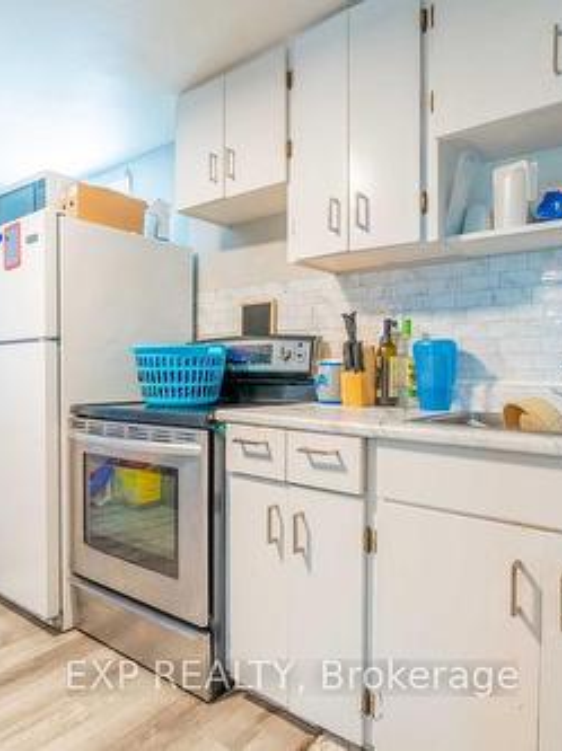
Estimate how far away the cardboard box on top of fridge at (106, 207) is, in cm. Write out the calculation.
Opposite edges: (66, 196), (146, 218)
Physical size ≈ 35.6 cm
Apparent size = √((146 - 66)² + (218 - 196)²) = 83 px
Focal length ≈ 510 px
Depth = focal length × physical size / apparent size = 510 × 35.6 / 83 = 218.7 cm
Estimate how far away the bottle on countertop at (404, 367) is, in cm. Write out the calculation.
Opposite edges: (402, 317), (405, 406)
Physical size ≈ 32.5 cm
Apparent size = √((405 - 402)² + (406 - 317)²) = 89 px
Depth = focal length × physical size / apparent size = 510 × 32.5 / 89 = 186.2 cm
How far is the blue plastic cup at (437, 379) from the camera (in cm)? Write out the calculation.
Opposite edges: (435, 337), (435, 412)
Physical size ≈ 25.1 cm
Apparent size = 412 - 337 = 75 px
Depth = focal length × physical size / apparent size = 510 × 25.1 / 75 = 170.7 cm
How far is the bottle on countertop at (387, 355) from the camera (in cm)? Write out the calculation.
Opposite edges: (387, 317), (386, 404)
Physical size ≈ 32.3 cm
Apparent size = √((387 - 386)² + (404 - 317)²) = 87 px
Depth = focal length × physical size / apparent size = 510 × 32.3 / 87 = 189.3 cm
